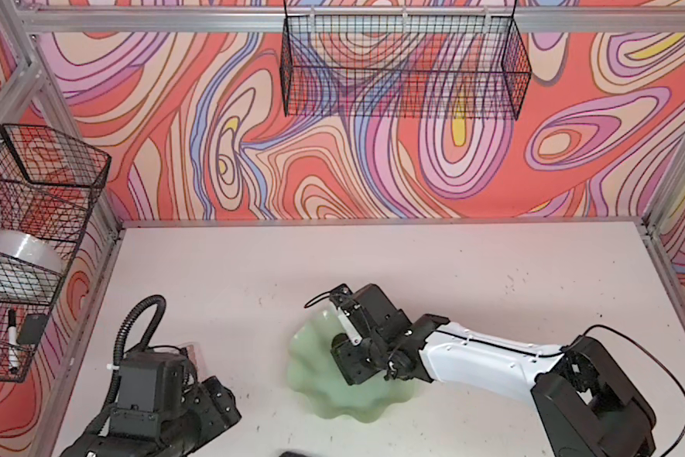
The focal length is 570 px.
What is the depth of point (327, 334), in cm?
100.3
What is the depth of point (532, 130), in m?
1.123
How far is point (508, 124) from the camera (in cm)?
111.0
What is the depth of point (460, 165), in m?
1.185
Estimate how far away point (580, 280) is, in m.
1.140
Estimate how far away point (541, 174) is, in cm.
119.4
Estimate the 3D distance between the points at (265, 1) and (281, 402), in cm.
66.2
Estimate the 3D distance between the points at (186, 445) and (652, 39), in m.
0.985
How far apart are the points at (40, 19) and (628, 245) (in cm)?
118.0
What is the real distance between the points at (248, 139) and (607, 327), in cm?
78.7
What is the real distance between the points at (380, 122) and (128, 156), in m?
0.510
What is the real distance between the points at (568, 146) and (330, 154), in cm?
48.1
